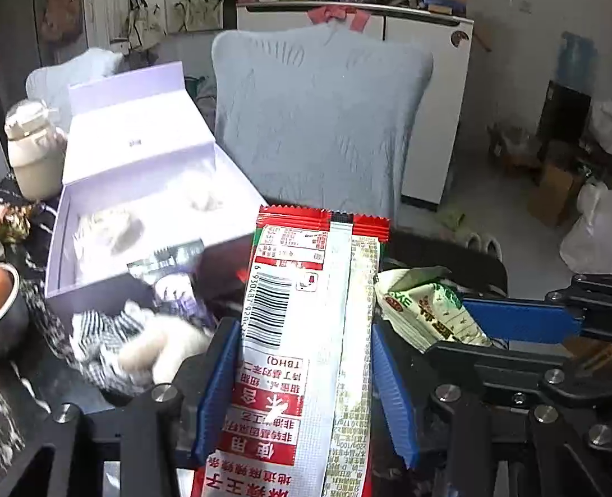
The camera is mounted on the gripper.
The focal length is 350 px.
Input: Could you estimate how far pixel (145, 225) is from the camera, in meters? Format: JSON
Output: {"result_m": 0.389}
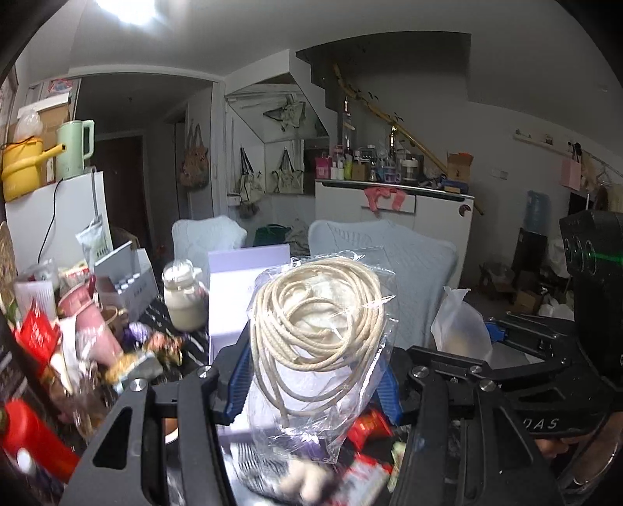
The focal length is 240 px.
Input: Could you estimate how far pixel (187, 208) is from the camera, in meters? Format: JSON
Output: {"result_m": 2.567}
